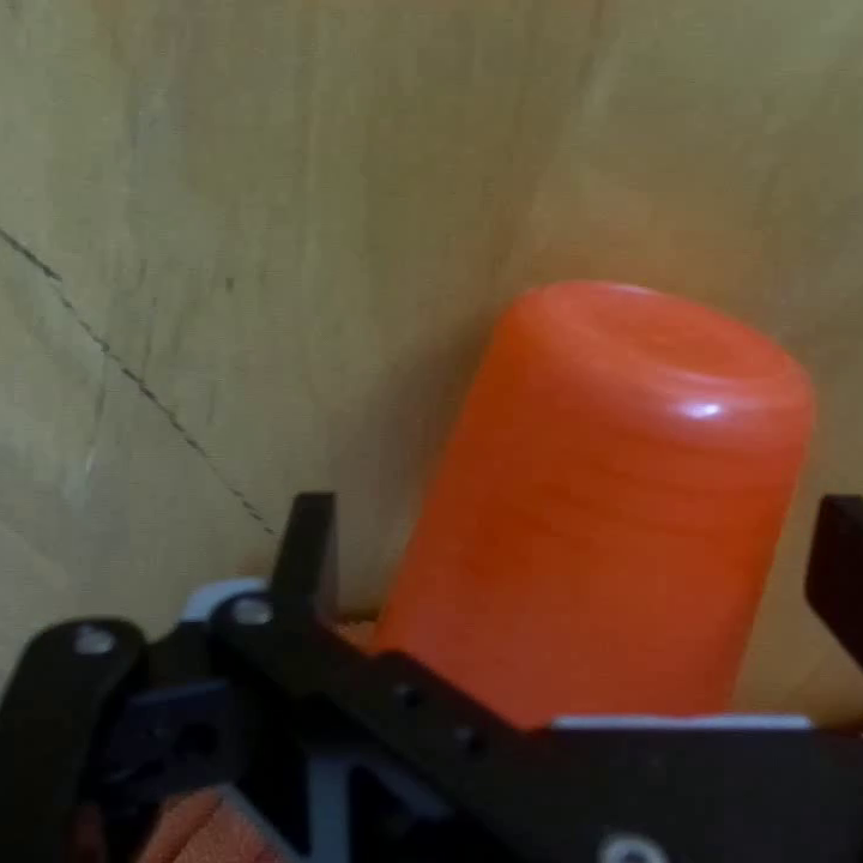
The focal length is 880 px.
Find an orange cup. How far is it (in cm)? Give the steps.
Position in the image: (586, 561)
Opposite edges: (445, 452), (765, 575)
Size in the image = √((765 - 445)² + (575 - 452)²) = 343 px
Physical size ≈ 6.3 cm
Depth = focal length · physical size / size in the image = 880 · 6.3 / 343 = 16.2 cm
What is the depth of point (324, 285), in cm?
18.8
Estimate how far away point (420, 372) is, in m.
0.20
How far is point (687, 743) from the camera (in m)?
0.09
